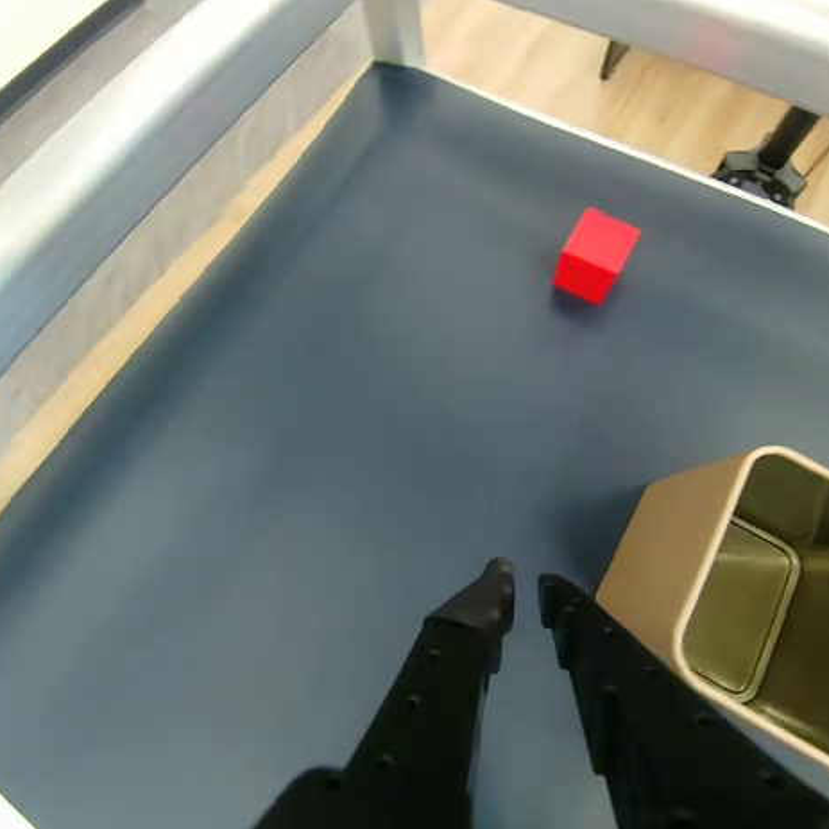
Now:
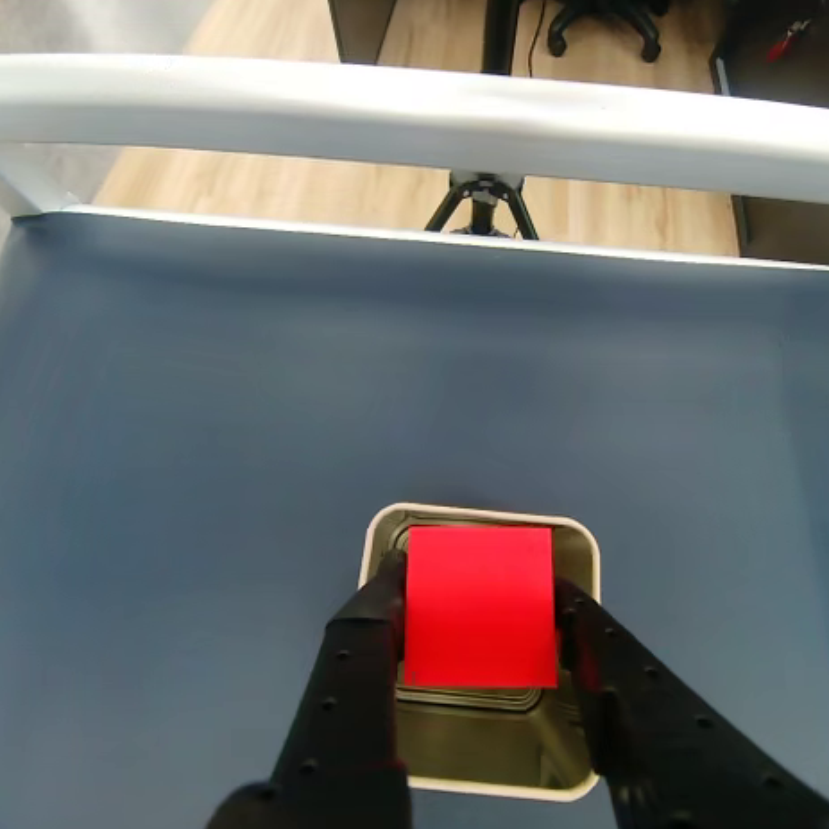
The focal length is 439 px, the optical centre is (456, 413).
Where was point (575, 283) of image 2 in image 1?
out of view
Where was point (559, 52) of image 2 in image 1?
hidden
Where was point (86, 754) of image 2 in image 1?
[292, 537]
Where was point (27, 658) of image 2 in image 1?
[265, 430]
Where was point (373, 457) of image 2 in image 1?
[635, 380]
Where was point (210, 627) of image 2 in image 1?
[434, 473]
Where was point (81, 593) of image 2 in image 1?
[328, 393]
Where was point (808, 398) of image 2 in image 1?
out of view
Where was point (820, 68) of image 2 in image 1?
out of view
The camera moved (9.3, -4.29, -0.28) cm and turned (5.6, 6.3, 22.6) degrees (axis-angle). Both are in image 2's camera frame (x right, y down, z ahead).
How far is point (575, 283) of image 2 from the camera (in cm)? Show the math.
In image 1: out of view, so can't triangulate
Depth ≈ 24.4 cm
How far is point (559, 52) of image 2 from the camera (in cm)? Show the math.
In image 1: hidden, so can't triangulate
Depth ≈ 109.1 cm
